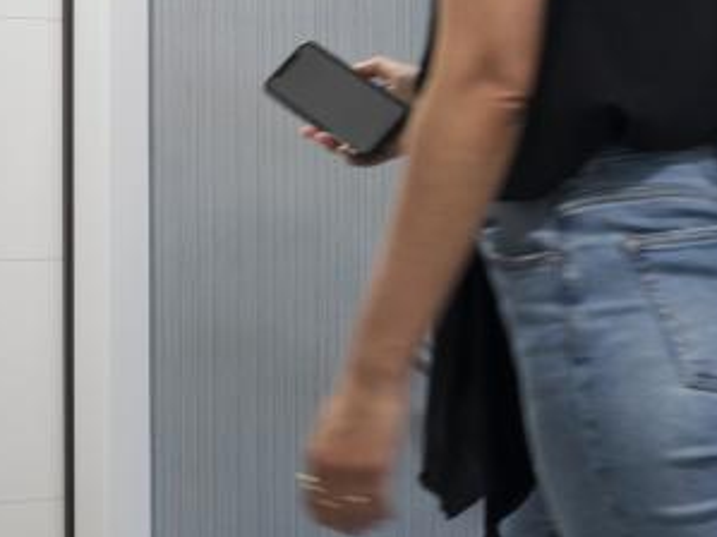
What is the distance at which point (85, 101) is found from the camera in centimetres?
310

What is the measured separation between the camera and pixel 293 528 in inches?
127

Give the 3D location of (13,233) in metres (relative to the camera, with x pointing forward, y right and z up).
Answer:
(3.14, -0.55, 0.06)

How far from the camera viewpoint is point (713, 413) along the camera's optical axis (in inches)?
45.3

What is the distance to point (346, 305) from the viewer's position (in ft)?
10.8

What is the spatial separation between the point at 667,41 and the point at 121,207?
75.5 inches

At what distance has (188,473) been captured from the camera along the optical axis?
123 inches

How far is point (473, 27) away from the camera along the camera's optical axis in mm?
1156

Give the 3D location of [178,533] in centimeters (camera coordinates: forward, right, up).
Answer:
(312, -29, -42)

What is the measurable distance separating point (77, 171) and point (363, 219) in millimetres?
491

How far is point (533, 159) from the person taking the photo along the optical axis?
120 centimetres

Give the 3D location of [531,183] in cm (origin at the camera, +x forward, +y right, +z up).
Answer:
(121, 11, 5)

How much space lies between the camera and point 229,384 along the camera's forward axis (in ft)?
10.4

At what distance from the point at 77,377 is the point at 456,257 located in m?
2.06

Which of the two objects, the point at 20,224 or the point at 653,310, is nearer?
the point at 653,310

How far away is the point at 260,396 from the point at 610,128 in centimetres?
206

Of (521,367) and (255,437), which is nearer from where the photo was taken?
(521,367)

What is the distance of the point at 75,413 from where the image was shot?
317 centimetres

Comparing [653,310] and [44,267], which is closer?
[653,310]

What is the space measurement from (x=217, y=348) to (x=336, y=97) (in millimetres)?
1681

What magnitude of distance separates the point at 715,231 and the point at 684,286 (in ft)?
0.15
